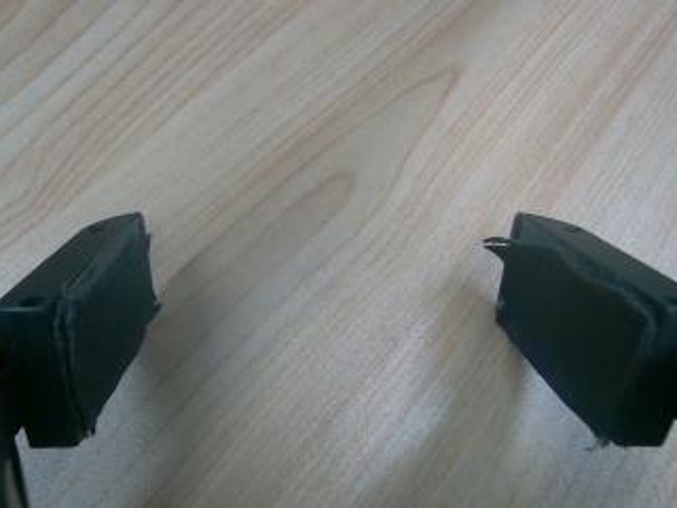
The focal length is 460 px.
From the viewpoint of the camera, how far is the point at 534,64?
5.66 inches

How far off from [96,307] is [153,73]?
0.087 metres

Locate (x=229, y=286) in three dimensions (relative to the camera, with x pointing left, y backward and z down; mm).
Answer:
(26, -108, 8)

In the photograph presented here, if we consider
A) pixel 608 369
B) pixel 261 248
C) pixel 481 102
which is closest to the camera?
pixel 608 369

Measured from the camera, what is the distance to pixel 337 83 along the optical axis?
0.440 feet

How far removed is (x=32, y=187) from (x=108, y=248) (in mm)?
57

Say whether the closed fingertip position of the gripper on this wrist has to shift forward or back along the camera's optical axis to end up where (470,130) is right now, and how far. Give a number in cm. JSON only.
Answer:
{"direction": "forward", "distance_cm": 2.0}

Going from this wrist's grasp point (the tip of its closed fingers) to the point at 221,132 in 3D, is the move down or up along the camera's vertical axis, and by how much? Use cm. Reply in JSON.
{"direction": "up", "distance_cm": 3.6}

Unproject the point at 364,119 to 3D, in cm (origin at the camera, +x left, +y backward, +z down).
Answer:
(-0.7, -13.0, -3.8)

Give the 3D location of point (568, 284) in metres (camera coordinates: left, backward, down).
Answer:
(-0.038, -0.081, 0.005)

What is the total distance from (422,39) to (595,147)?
5.9 cm

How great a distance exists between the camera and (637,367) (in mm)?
69

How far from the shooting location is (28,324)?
2.35 inches

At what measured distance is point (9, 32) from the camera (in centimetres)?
13.0

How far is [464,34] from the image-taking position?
0.480ft

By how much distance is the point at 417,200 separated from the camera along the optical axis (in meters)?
0.122

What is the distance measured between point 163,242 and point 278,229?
0.029m

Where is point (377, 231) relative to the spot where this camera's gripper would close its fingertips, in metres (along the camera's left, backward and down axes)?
(-0.011, -0.005, -0.008)

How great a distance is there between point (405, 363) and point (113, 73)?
114 millimetres

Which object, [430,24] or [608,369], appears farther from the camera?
[430,24]

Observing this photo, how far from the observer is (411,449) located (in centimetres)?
9.9

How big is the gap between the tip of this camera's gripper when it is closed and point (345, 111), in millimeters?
46

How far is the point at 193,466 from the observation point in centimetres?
9.3

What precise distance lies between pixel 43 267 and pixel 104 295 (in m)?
0.010

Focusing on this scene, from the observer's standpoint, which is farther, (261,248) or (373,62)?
(373,62)

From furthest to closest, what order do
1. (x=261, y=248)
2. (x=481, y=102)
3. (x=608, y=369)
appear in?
(x=481, y=102)
(x=261, y=248)
(x=608, y=369)
